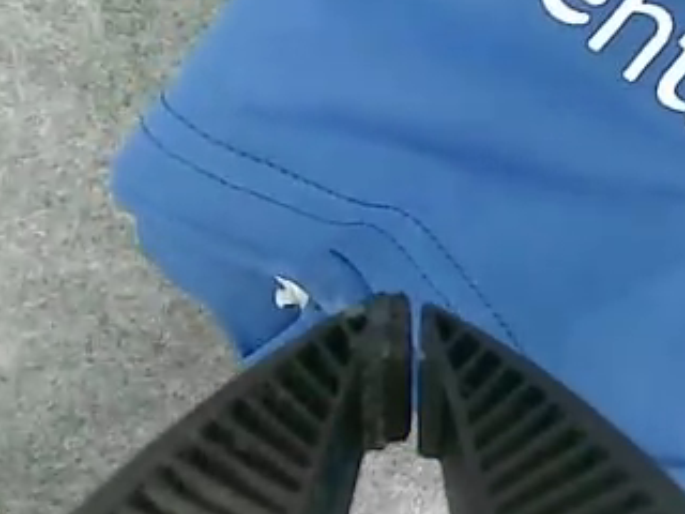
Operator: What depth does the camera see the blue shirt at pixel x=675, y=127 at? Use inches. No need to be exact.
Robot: ~7 inches
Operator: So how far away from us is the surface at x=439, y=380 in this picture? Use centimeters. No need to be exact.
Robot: ~12 centimeters
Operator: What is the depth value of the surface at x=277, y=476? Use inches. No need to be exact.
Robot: ~4 inches
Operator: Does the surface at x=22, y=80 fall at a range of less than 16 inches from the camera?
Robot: yes
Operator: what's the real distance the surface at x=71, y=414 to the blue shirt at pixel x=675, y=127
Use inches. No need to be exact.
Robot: ~7 inches
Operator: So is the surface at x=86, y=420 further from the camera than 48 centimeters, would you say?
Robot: no
